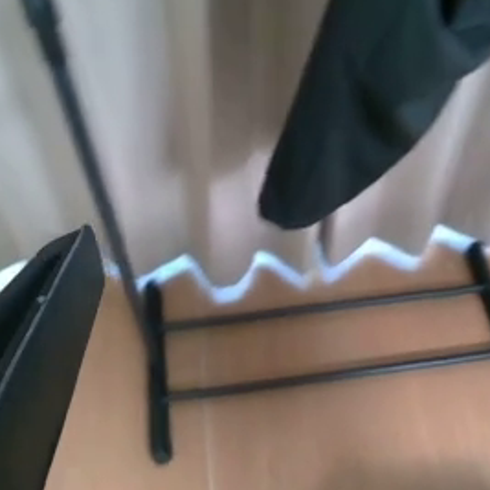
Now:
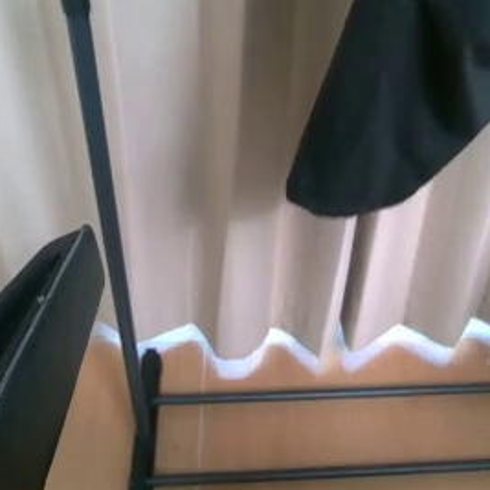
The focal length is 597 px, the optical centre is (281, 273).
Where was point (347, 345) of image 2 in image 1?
[326, 262]
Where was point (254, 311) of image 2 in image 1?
[240, 243]
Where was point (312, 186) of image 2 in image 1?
[279, 206]
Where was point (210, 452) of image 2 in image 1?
[213, 369]
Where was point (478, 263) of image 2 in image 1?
[438, 188]
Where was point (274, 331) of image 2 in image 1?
[260, 254]
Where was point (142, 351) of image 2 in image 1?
[142, 286]
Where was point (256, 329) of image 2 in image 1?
[243, 257]
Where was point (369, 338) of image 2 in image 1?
[345, 253]
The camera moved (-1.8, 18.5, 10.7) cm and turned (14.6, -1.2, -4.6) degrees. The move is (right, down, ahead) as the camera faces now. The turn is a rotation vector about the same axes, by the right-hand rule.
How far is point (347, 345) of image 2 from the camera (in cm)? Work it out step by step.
Same point in image 1: (326, 262)
Lens distortion: small
With the camera's turn undone = (326, 262) rotated by (-14.6, 1.2, 4.6) degrees = (335, 421)
Shift in y = 421 - 345 = 76 px
Pixels from centre = 421 - 273 = 148 px
Depth = (focal length × move down - pixels from centre × move ahead) / shift = (597 × 18.5 - 148 × 10.7) / 76 = (11044.5 - 1583.6) / 76 = 9460.9 / 76 = 124.5 cm
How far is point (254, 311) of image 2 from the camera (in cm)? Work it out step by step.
Same point in image 1: (240, 243)
Lens distortion: small
With the camera's turn undone = (240, 243) rotated by (-14.6, 1.2, 4.6) degrees = (248, 394)
Shift in y = 394 - 311 = 83 px
Pixels from centre = 394 - 273 = 121 px
Depth = (focal length × move down - pixels from centre × move ahead) / shift = (597 × 18.5 - 121 × 10.7) / 83 = (11044.5 - 1294.7) / 83 = 9749.8 / 83 = 117.5 cm
